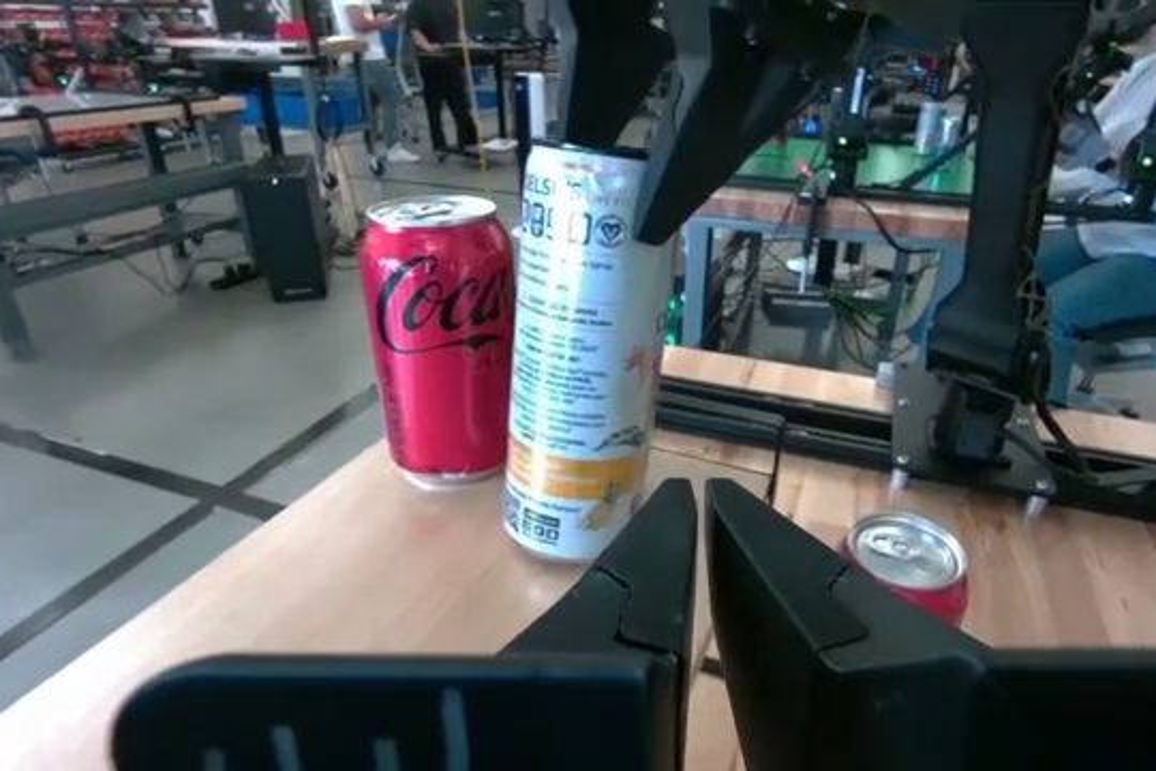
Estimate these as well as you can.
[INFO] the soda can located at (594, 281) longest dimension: 0.16 metres
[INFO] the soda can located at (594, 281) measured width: 0.05 metres
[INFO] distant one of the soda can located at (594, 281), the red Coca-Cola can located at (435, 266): The red Coca-Cola can
